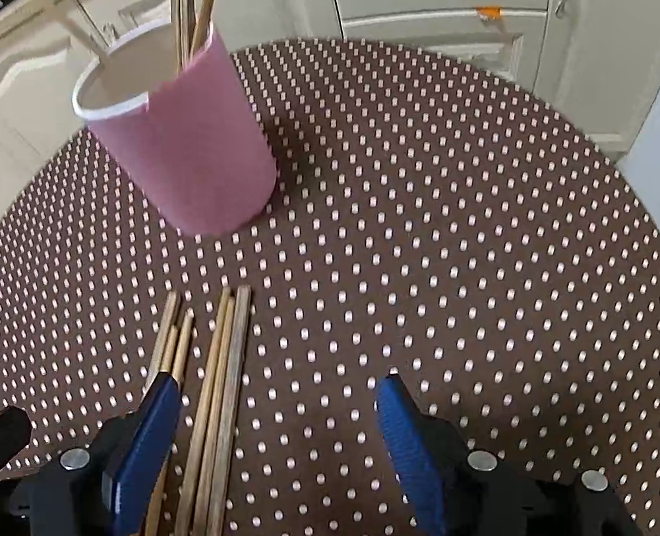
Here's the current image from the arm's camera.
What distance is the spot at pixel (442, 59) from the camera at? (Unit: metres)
about 0.282 metres

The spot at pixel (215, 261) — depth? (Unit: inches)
about 9.1 inches

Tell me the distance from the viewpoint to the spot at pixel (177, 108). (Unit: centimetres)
about 15.6 centimetres

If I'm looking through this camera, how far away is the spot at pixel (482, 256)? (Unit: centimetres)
about 20.8 centimetres

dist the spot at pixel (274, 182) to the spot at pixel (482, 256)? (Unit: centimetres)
about 13.2 centimetres

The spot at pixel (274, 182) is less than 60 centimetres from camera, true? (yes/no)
yes

